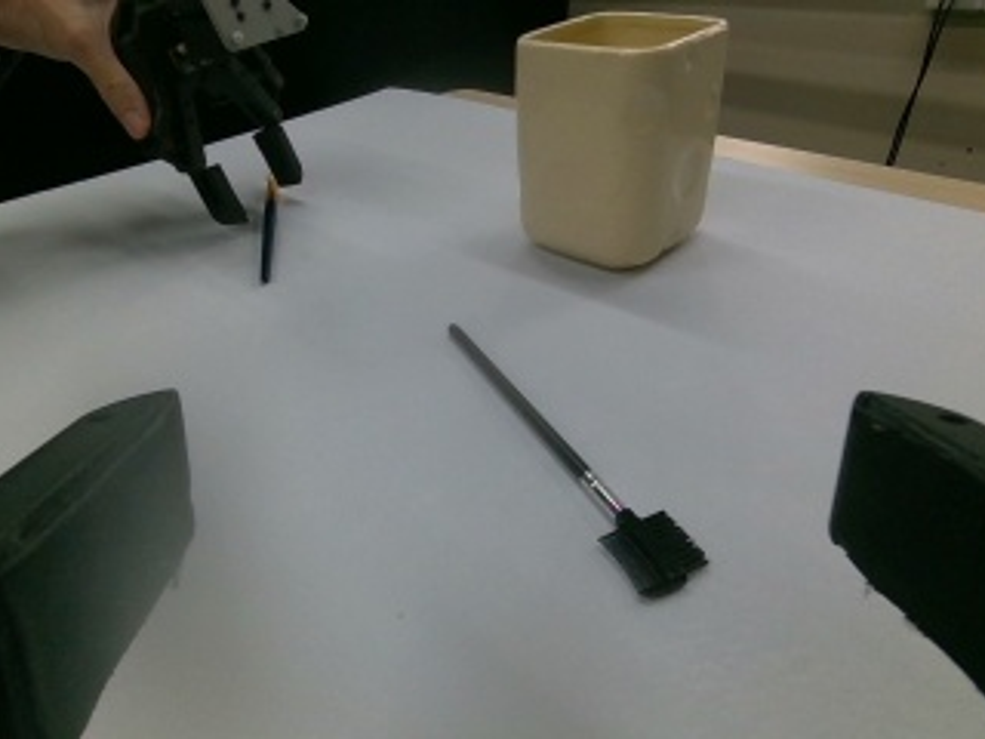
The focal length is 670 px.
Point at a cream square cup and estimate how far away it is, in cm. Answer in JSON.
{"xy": [620, 69], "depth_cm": 28.8}
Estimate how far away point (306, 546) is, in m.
0.222
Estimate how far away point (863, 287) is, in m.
0.320
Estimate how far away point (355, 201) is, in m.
0.466
